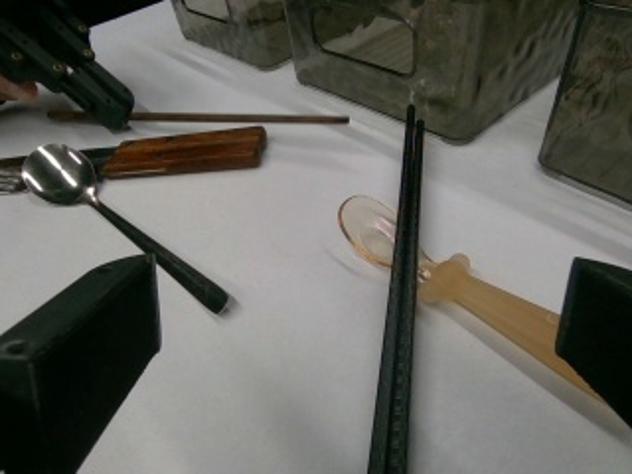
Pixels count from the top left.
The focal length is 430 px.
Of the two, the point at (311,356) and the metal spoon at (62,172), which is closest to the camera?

The point at (311,356).

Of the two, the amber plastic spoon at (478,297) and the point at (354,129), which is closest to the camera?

The amber plastic spoon at (478,297).

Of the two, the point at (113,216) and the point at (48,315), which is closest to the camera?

The point at (48,315).

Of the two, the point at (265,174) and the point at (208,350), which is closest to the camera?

The point at (208,350).

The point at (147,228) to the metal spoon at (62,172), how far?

0.074 m.

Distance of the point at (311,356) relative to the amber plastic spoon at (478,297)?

0.066 m.

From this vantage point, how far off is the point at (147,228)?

0.228 m.

